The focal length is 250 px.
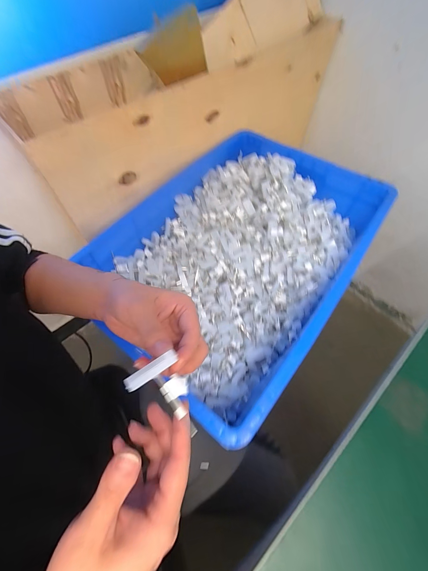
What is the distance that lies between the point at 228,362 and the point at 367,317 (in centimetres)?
91.8

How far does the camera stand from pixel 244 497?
449 millimetres

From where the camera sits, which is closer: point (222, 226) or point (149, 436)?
point (149, 436)

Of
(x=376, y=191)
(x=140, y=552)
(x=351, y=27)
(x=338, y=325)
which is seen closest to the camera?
(x=140, y=552)

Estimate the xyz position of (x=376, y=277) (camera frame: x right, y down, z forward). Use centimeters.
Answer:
(69.9, -3.6, 106.0)

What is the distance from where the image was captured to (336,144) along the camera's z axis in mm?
826

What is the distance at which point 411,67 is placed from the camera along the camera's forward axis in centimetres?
64.6

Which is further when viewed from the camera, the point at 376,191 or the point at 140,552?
the point at 376,191

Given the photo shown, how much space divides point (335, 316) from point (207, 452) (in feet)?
3.238

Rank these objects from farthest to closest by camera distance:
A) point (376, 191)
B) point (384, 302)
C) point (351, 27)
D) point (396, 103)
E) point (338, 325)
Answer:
point (338, 325), point (384, 302), point (396, 103), point (351, 27), point (376, 191)

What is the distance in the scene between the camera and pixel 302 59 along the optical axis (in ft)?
2.089

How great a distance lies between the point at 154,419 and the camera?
0.229 metres

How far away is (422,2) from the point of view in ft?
1.888

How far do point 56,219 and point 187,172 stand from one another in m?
0.361

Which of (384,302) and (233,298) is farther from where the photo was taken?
(384,302)

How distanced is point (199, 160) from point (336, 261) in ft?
1.294

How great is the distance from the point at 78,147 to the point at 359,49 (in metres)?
0.771

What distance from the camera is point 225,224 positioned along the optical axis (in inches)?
22.98

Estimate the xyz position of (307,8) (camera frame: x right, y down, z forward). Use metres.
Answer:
(0.246, -0.727, 0.649)

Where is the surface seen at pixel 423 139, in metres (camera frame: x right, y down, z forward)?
(0.616, -0.429, 0.725)

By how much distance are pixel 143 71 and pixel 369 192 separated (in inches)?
22.64

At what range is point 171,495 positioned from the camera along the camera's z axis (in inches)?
7.11

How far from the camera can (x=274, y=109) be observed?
659 millimetres
